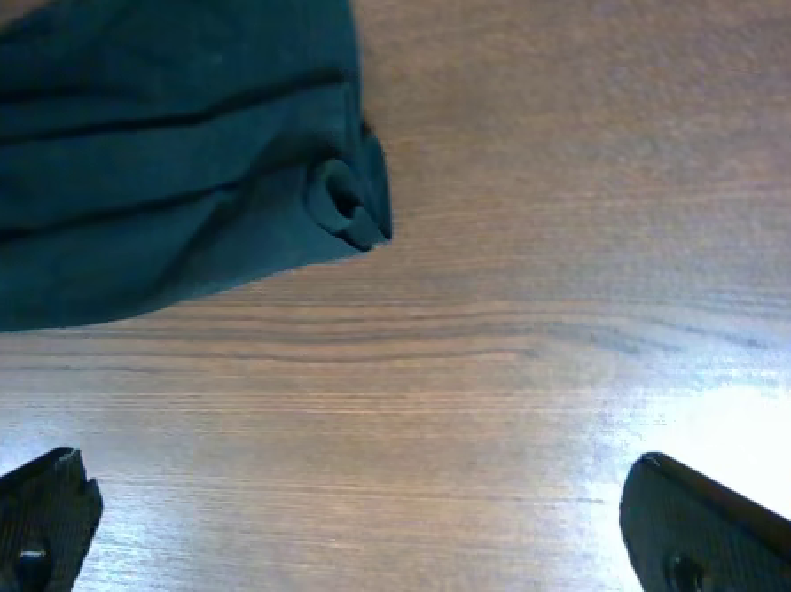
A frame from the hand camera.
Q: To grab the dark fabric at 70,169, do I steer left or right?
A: left
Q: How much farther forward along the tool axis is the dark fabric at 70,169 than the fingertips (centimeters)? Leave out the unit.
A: 22
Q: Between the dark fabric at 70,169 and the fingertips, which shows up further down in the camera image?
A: the fingertips
